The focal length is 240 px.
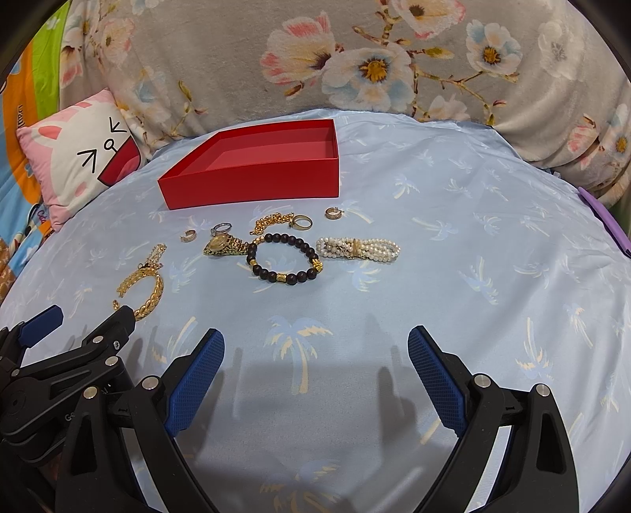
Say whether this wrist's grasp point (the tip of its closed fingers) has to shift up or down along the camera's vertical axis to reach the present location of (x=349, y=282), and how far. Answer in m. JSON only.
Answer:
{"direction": "up", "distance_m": 0.024}

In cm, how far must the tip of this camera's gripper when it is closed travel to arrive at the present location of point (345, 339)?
2.8

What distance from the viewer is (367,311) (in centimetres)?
16.3

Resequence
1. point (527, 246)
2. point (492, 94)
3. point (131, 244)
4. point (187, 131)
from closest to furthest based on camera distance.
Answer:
point (527, 246)
point (131, 244)
point (492, 94)
point (187, 131)

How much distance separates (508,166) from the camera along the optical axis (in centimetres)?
38.1

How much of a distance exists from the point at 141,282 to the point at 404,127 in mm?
538

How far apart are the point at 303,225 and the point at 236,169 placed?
10.8cm

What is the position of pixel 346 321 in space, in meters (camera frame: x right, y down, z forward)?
(0.020, 0.037, 0.159)

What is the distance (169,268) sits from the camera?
20.7 centimetres

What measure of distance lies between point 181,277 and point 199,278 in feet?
0.068

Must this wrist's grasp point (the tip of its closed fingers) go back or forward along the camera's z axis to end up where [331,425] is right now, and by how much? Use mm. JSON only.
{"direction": "back", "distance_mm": 20}

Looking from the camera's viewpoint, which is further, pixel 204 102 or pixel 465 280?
pixel 204 102

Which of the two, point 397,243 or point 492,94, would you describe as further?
point 492,94

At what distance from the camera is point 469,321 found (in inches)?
5.84

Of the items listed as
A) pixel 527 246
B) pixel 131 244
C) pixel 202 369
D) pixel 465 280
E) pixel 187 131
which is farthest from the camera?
pixel 187 131

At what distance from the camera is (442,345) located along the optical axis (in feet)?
0.453

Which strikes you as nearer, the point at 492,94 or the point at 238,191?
the point at 238,191

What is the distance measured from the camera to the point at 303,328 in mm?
156

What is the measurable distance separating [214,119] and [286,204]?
47.2 cm

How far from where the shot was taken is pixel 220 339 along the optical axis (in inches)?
4.35

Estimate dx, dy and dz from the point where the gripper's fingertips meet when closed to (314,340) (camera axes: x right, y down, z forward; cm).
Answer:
(-0.3, 1.1, 2.0)

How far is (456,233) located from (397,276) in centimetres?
9.9

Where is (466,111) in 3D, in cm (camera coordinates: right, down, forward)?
(38.4, -39.5, 44.8)

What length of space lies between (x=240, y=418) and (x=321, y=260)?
0.136 metres

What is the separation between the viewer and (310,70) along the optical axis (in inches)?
17.05

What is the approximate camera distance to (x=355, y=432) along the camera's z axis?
0.106 m

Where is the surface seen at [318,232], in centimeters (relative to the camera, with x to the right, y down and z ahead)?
(0.1, -3.1, 23.3)
